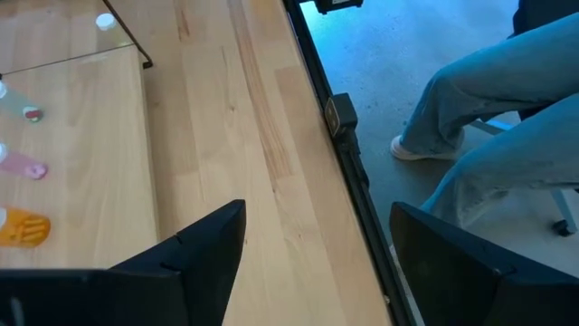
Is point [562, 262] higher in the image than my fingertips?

no

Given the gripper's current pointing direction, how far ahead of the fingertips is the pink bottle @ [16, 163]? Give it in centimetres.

approx. 21.8 centimetres

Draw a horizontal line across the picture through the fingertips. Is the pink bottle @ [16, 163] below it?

no

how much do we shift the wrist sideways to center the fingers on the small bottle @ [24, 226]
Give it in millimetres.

left 301 millimetres

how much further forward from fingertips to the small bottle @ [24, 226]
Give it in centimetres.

approx. 17.6 centimetres

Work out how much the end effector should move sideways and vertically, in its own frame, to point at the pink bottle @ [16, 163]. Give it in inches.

left 12.9 inches, down 2.2 inches

